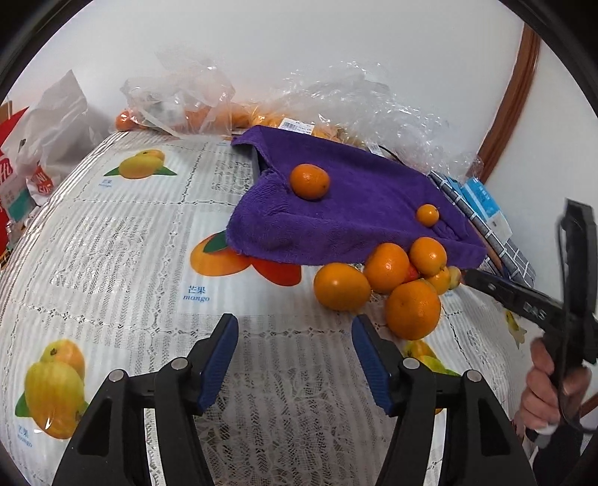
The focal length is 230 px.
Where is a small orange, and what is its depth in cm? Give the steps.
Pixel: (310, 181)
Endpoints: (290, 175), (328, 188)
Span in the image = sqrt((328 - 290)^2 + (188 - 175)^2) = 40 px
True span: about 4.1 cm
Distance from the camera = focal length * true span / span in the image = 230 * 4.1 / 40 = 23.6 cm
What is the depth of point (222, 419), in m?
0.089
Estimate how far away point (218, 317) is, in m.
0.129
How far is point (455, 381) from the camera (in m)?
0.059
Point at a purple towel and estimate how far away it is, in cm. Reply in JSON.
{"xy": [374, 196], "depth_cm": 29.5}
